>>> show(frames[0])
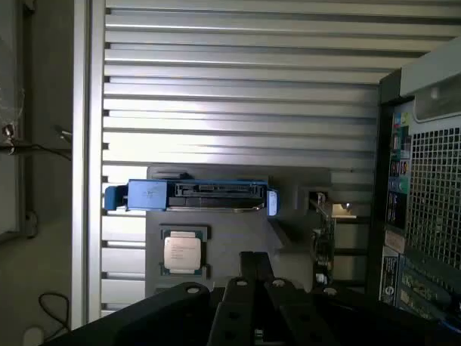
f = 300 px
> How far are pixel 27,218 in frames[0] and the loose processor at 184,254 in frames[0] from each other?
1184 millimetres
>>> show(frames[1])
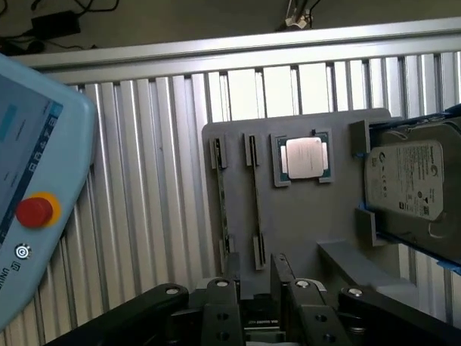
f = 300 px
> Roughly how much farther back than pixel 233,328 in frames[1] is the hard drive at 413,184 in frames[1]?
160 millimetres
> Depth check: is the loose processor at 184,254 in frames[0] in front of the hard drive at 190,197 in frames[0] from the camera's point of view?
no
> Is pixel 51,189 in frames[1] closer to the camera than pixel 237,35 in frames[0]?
yes
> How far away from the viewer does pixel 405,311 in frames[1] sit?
87 millimetres
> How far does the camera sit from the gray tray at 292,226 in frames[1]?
331 millimetres
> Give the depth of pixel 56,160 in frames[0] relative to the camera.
1231 millimetres
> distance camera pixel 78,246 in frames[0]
364 millimetres
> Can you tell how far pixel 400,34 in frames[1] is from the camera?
330 millimetres
